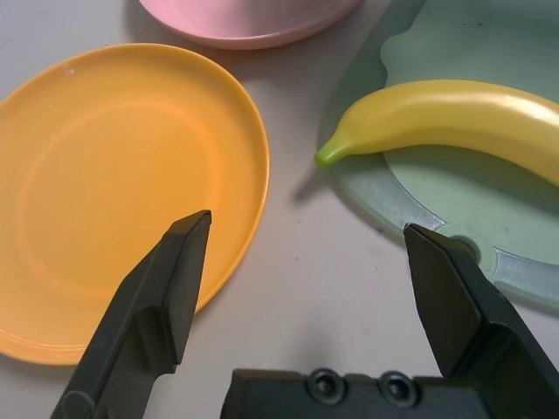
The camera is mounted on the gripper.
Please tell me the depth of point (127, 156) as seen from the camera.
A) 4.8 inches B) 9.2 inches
B) 9.2 inches
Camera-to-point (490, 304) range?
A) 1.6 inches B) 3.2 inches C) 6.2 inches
B) 3.2 inches
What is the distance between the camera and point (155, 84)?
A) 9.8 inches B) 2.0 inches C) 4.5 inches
A) 9.8 inches
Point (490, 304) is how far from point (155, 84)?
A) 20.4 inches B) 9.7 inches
B) 9.7 inches
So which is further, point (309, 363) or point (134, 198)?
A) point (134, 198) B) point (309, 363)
A) point (134, 198)
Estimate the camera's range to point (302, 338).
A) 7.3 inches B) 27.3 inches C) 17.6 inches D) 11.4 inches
A) 7.3 inches
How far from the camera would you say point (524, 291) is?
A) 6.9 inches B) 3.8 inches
A) 6.9 inches
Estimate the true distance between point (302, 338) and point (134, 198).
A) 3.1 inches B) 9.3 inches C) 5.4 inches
C) 5.4 inches
